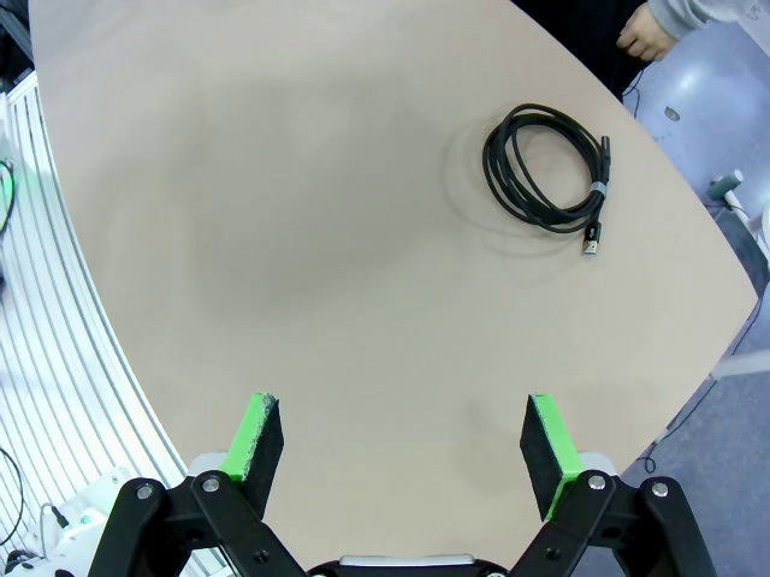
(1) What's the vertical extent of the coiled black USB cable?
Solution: 2.0 cm.
